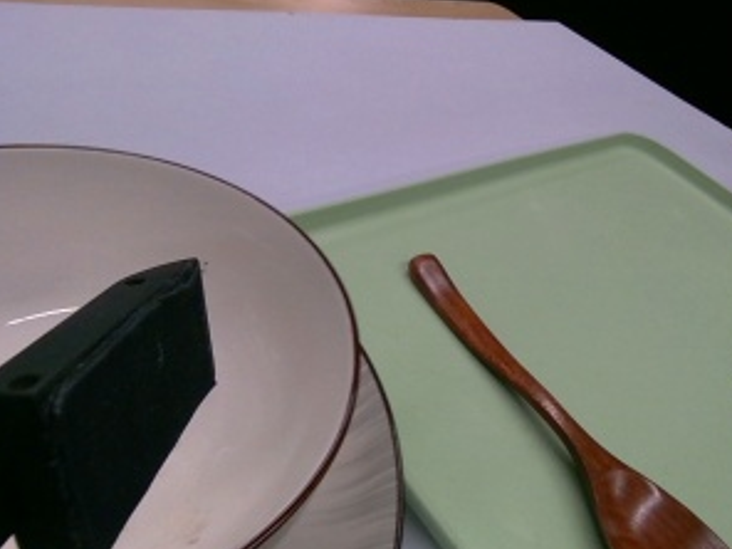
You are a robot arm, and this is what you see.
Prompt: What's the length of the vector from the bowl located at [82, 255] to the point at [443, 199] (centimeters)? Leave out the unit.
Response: 19.4

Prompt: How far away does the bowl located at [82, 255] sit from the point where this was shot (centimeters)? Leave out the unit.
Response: 15.0

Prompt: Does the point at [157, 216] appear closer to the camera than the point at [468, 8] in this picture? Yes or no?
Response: Yes

